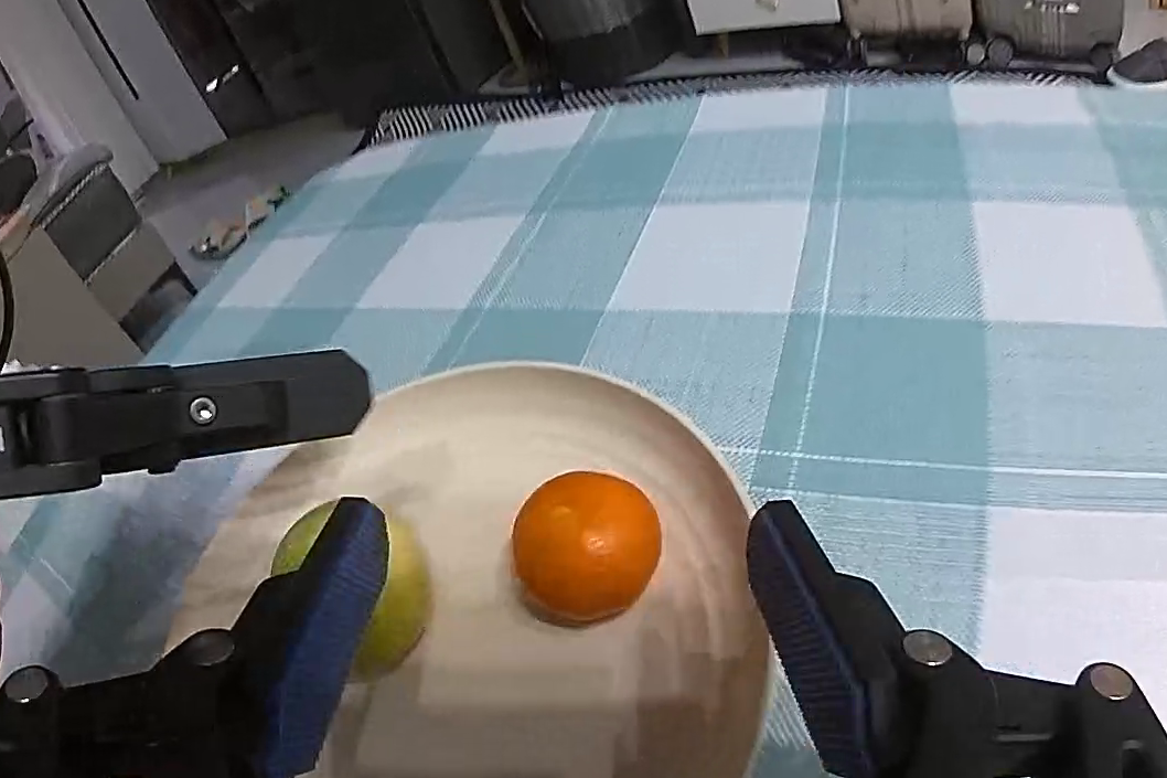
(1) Someone sees this photo reflected in a mirror. Which half, right or left, should they look at to find the yellow-green fruit near (403,608)?
Solution: Right
(2) After rotating the frame by 180°, which direction from the orange near (587,539), left or right, would you look to find the yellow-green fruit near (403,608)?
Solution: Right
